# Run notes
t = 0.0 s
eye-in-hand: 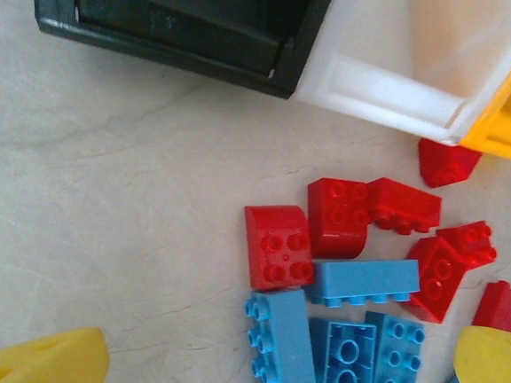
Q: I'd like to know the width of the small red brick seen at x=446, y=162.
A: Somewhere near 0.037 m.
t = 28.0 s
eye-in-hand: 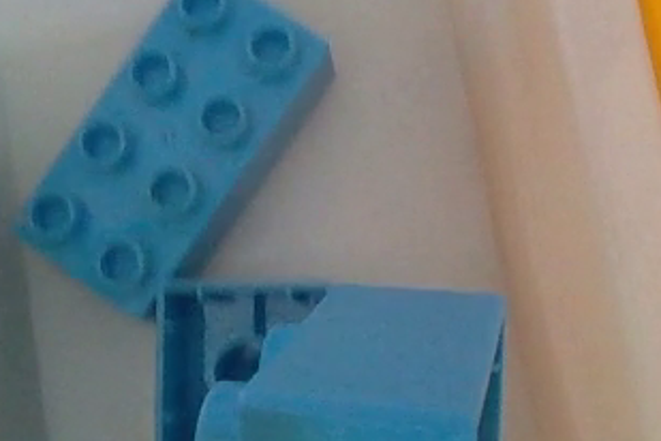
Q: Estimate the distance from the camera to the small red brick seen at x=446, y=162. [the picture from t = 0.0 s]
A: Maybe 0.240 m.
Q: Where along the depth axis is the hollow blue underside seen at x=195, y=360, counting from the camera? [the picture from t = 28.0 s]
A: 0.152 m or so.
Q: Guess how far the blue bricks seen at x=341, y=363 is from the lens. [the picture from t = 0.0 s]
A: The camera is 0.196 m from the blue bricks seen at x=341, y=363.
